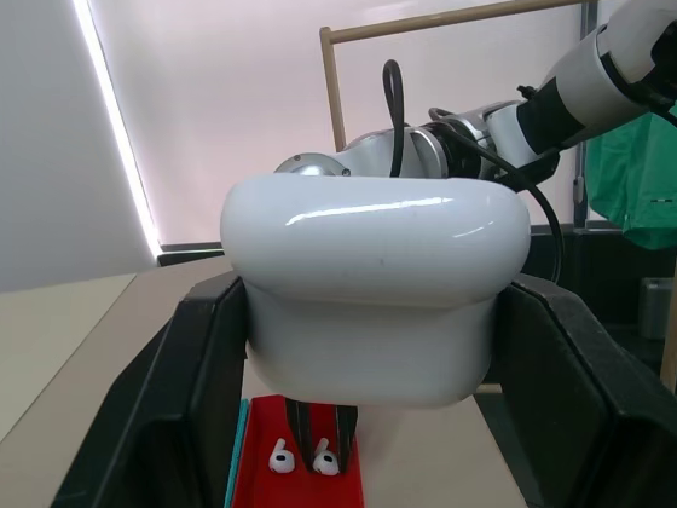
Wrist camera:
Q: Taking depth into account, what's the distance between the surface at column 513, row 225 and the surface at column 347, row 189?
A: 2.8 cm
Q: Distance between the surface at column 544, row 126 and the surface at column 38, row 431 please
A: 46.6 cm
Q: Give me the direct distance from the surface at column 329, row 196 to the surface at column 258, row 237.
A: 1.4 cm
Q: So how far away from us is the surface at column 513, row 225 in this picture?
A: 7.6 cm
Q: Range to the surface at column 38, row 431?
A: 39.1 cm
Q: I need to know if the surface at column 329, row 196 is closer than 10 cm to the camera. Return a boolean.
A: true
